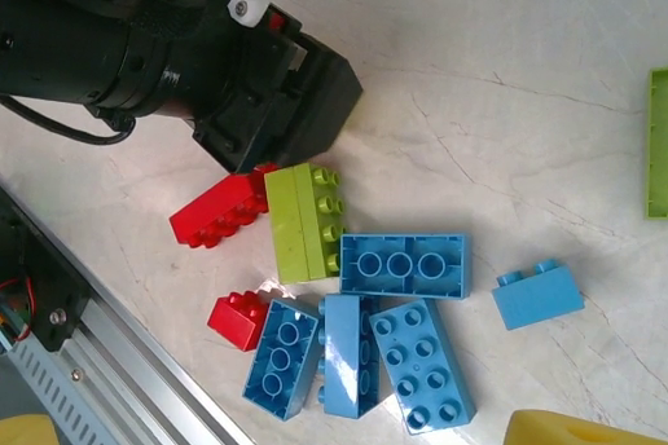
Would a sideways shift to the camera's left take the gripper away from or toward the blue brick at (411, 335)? Away from
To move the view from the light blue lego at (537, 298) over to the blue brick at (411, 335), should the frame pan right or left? Left
